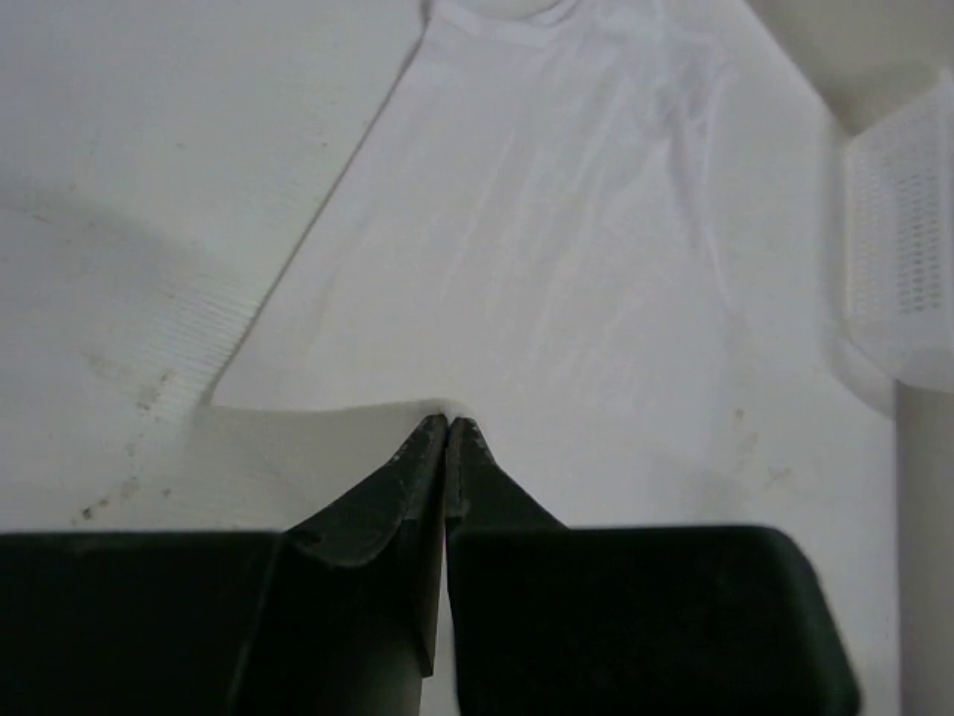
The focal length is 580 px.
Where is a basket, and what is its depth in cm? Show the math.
Location: (902, 254)
Endpoints: (899, 108), (899, 379)
Size in the image = 379 − 108 = 271 px
True size ≈ 31.6 cm
Depth = focal length × true size ÷ size in the image = 580 × 31.6 ÷ 271 = 67.6 cm
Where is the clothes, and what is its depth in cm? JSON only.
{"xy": [567, 224], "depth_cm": 37.1}
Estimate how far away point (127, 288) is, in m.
0.23
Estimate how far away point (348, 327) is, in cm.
27.8
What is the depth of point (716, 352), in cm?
45.8
